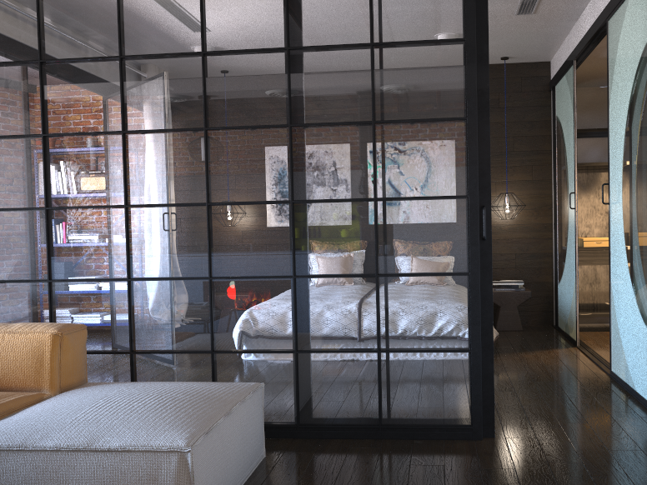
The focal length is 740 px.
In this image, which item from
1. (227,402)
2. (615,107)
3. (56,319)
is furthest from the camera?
(615,107)

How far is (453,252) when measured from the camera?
3.57m

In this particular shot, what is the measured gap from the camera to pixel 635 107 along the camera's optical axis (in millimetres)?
4241

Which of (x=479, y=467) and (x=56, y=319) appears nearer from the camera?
(x=479, y=467)

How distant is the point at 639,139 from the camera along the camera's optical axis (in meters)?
4.18

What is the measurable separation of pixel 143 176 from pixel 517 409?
2407mm

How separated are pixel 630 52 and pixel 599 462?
2479mm

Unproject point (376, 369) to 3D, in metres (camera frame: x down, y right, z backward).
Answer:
(0.63, 0.26, -3.64)

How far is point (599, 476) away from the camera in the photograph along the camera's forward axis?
9.78ft

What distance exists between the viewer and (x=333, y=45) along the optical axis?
11.9 ft

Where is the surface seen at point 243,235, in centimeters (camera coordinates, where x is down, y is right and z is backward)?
(-3, -40, -374)

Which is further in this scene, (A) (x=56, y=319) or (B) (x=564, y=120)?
(B) (x=564, y=120)

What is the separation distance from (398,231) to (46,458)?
1.88 meters

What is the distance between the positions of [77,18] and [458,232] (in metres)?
2.21

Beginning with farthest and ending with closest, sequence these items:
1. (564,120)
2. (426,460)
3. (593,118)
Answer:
(593,118), (564,120), (426,460)

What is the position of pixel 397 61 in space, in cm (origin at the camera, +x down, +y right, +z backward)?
(-88, 36, -360)

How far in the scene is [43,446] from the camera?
2.51 m

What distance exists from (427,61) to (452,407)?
1694mm

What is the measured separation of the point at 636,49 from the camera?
13.8 feet

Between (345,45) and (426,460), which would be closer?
(426,460)

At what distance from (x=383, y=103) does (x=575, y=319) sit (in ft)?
11.5

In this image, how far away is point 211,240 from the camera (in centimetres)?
376

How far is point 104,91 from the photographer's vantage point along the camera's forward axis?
3.84 meters
